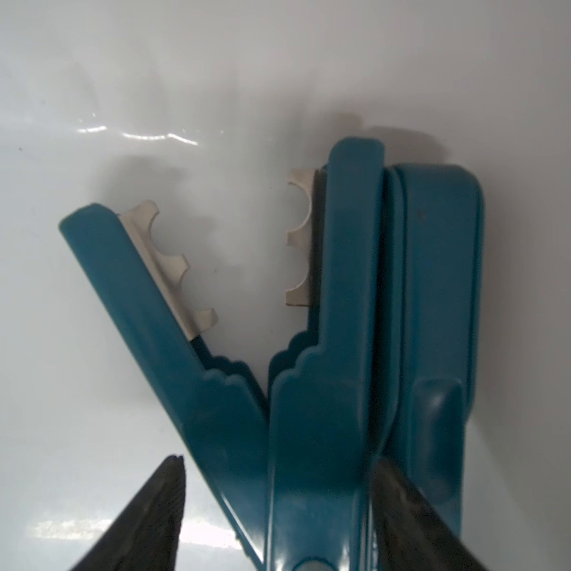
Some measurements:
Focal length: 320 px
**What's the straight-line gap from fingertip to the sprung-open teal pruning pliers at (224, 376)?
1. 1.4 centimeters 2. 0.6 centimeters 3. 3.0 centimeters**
3

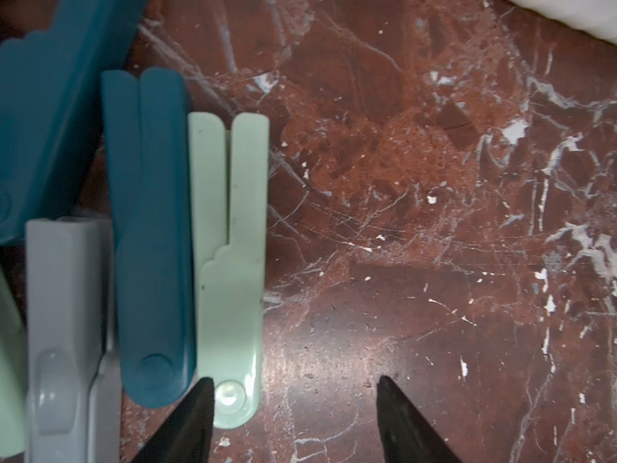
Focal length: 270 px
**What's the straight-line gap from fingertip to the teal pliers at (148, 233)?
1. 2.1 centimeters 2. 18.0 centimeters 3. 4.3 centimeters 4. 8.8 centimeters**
4

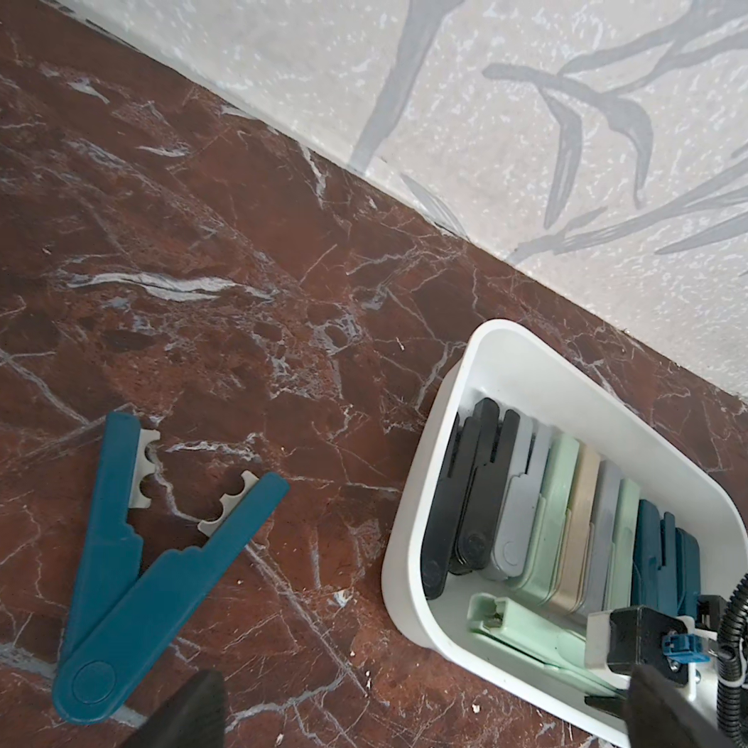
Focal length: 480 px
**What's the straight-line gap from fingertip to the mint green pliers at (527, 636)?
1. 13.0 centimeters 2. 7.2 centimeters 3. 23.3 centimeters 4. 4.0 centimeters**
3

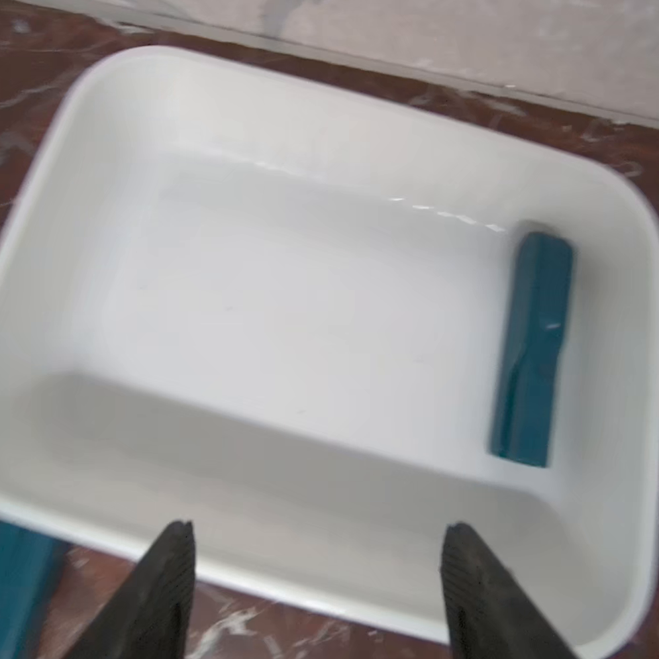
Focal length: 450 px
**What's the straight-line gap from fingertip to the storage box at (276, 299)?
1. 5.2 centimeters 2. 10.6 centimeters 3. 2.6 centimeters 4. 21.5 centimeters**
4

